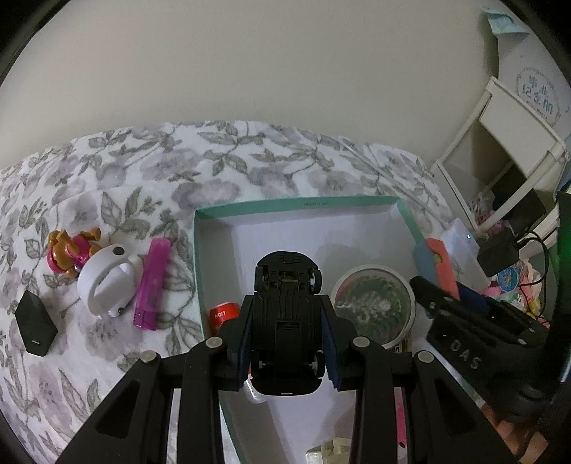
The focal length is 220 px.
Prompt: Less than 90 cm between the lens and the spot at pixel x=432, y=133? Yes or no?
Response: yes

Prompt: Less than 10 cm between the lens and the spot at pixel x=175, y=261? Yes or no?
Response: no

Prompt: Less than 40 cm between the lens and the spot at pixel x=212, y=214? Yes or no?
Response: yes

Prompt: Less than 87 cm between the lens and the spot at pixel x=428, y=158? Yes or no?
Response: yes

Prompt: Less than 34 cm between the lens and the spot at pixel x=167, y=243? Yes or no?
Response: yes

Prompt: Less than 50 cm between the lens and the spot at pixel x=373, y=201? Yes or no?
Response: yes

